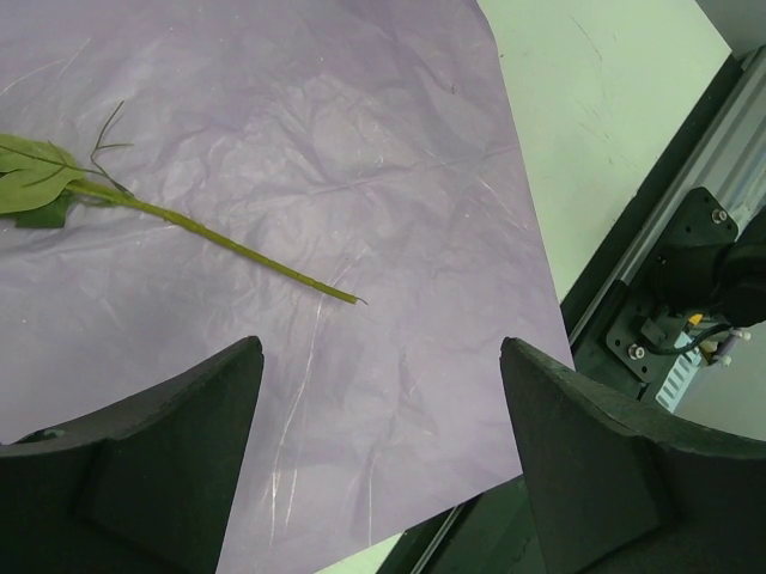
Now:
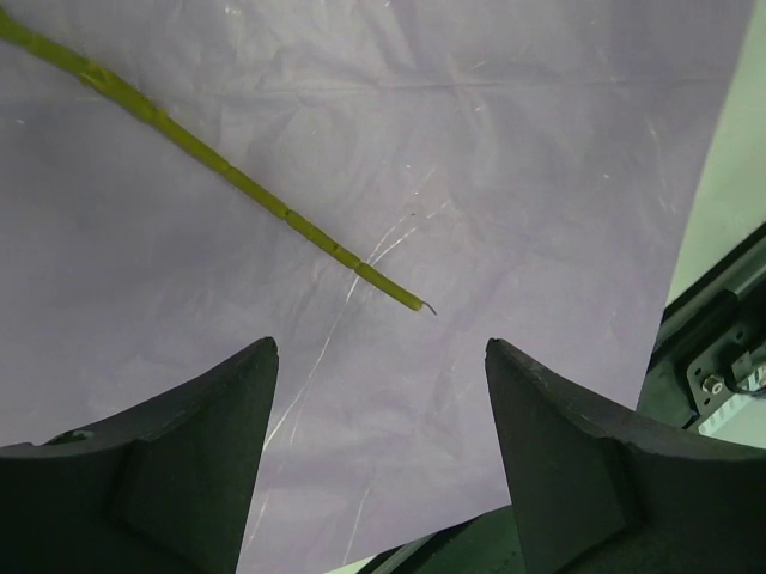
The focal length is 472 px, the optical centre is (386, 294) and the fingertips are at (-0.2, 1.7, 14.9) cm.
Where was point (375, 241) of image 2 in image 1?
[327, 277]
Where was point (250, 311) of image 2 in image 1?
[260, 328]
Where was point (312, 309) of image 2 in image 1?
[298, 323]
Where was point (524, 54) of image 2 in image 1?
[384, 162]
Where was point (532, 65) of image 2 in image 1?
[391, 166]
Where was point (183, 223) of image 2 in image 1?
[216, 280]
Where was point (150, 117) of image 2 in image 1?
[196, 229]
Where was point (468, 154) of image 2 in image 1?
[370, 220]
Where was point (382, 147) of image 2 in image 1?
[318, 225]
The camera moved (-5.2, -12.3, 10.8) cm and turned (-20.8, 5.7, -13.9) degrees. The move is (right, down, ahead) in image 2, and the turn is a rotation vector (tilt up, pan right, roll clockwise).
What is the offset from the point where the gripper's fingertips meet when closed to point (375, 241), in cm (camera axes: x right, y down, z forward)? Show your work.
In image 1: (327, 277)
Lens distortion: small
Corrected for the turn = (327, 277) rotated by (20.8, -5.7, 13.9) degrees = (300, 73)
Shift in y = 73 - 241 = -168 px
Pixels from centre = 73 - 294 = -221 px
Depth = (focal length · move down - pixels from centre · move ahead) / shift = (472 · (-12.3) - (-221) · 10.8) / (-168) = (-5805.6 - (-2386.8)) / (-168) = -3418.8 / (-168) = 20.4 cm
Right of the camera = (x - centre x) · depth / focal length = (375 - 386) · 20.4 / 472 = -0.5 cm
Down from the camera = (y - centre y) · depth / focal length = (241 - 294) · 20.4 / 472 = -2.3 cm
From the fingertips = (right, down, depth) - fingertips = (-0.5, -2.3, 20.4) - (-0.2, 1.7, 14.9) = (-0.3, -4.0, 5.5) cm
Between the fingers? no
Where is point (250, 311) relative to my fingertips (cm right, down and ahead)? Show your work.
In image 1: (260, 328)
Lens distortion: small
Corrected for the turn = (260, 328) rotated by (20.8, -5.7, 13.9) degrees = (217, 111)
Shift in y = 111 - 311 = -200 px
Pixels from centre = 111 - 294 = -183 px
Depth = (focal length · move down - pixels from centre · move ahead) / shift = (472 · (-12.3) - (-183) · 10.8) / (-200) = (-5805.6 - (-1976.4)) / (-200) = -3829.2 / (-200) = 19.1 cm
Right of the camera = (x - centre x) · depth / focal length = (250 - 386) · 19.1 / 472 = -5.5 cm
Down from the camera = (y - centre y) · depth / focal length = (311 - 294) · 19.1 / 472 = 0.7 cm
From the fingertips = (right, down, depth) - fingertips = (-5.5, 0.7, 19.1) - (-0.2, 1.7, 14.9) = (-5.3, -1.0, 4.2) cm
Between the fingers? no
